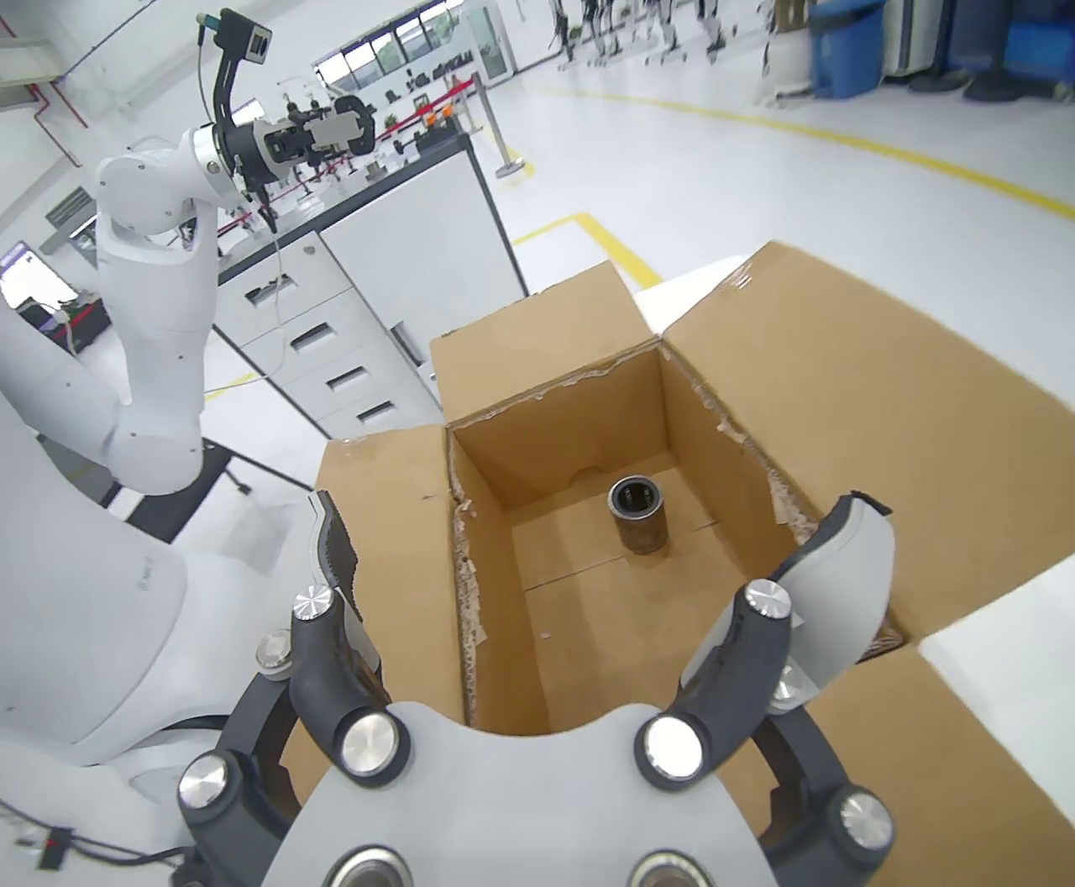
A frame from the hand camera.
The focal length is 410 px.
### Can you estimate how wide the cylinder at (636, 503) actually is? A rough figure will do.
2 inches

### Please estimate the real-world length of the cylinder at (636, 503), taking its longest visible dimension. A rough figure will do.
Looks like 3 inches.

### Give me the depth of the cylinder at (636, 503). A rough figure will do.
That's 16 inches.

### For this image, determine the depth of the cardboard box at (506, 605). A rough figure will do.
Approximately 15 inches.

